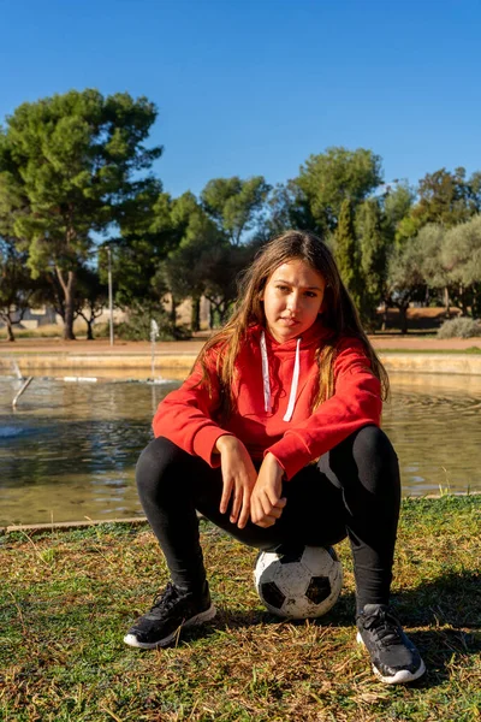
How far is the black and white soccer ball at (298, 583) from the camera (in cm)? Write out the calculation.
Edges: (254, 583), (342, 583)
Real size: about 28.8 cm
Size in the image = 342 - 254 = 88 px
Focal length: about 770 px
Distance from the camera = focal length * real size / size in the image = 770 * 28.8 / 88 = 252.0 cm
